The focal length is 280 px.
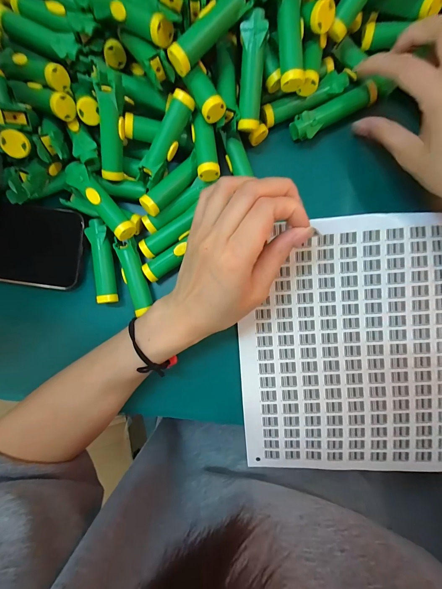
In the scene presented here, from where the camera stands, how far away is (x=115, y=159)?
25.0cm

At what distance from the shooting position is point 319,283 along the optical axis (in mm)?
256

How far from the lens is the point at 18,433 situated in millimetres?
229

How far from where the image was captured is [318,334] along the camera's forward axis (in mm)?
259

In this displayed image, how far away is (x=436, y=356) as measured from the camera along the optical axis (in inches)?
9.78

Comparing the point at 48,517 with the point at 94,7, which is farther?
the point at 94,7

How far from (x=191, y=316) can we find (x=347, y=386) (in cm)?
16.2

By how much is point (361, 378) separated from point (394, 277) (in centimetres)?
9.7

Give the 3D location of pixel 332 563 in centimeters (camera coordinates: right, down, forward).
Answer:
(8.3, 20.1, 20.6)

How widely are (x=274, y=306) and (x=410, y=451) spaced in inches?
7.31

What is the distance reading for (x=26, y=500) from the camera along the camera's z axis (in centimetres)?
19.7

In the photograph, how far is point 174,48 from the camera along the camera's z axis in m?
0.207

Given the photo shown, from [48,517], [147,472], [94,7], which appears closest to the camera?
[48,517]

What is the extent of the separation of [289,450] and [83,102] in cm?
36.4

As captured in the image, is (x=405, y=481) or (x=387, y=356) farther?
(x=405, y=481)

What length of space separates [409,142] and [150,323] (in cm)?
25.6

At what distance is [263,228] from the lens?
0.183 metres

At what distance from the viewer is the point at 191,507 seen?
0.271 metres

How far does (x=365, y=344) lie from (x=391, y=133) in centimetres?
18.2

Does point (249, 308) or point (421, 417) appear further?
point (421, 417)

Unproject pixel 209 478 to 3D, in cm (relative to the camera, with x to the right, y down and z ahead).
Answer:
(-1.2, 19.8, 29.8)

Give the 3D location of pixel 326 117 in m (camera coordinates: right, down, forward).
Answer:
(0.096, -0.162, 0.254)

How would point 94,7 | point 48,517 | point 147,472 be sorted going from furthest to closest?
point 147,472 → point 94,7 → point 48,517
